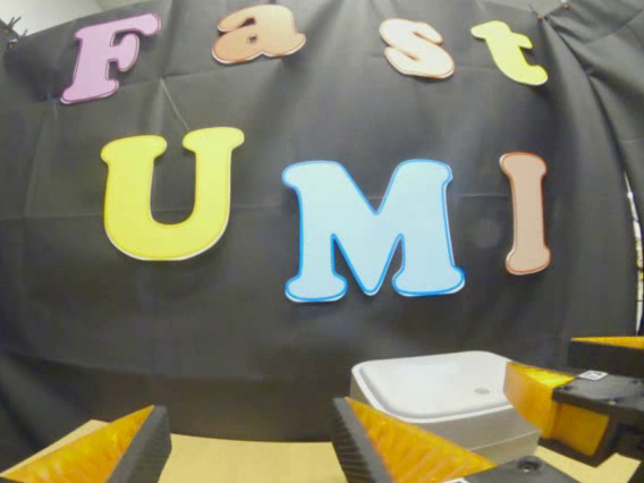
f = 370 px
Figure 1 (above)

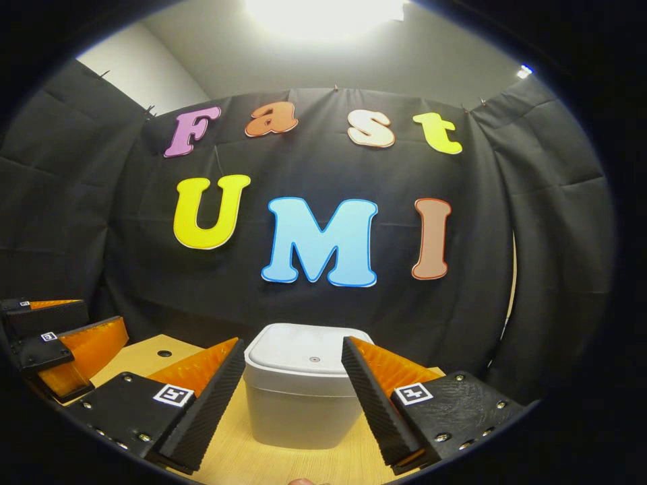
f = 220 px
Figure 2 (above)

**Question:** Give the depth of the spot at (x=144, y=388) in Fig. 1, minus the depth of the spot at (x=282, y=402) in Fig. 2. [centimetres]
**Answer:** 51.1 cm

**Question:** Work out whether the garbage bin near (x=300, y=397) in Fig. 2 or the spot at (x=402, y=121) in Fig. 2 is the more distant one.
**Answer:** The spot at (x=402, y=121) in Fig. 2

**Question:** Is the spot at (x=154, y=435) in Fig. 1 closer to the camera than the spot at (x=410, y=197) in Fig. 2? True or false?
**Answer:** True

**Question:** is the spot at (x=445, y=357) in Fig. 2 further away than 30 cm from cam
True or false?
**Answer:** True

